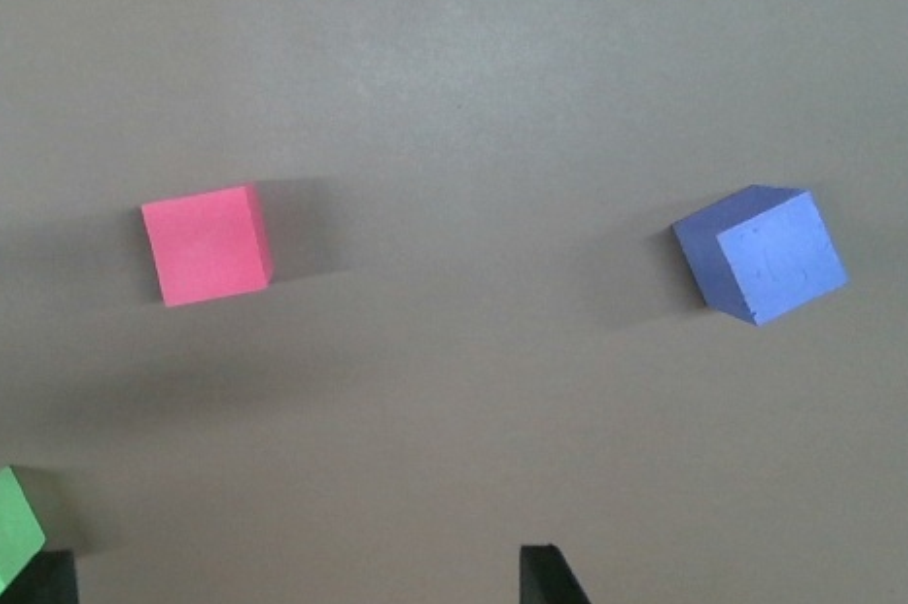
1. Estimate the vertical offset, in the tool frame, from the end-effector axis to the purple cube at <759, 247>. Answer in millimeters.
You'd move 50 mm up.
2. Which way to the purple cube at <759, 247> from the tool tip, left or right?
The purple cube at <759, 247>? right.
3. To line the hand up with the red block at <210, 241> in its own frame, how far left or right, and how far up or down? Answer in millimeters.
Shift 64 mm left and 54 mm up.
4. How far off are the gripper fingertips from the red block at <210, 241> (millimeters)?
Approximately 276 mm.
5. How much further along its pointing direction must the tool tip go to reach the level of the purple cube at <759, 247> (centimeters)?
The purple cube at <759, 247> is 27.1 cm ahead.
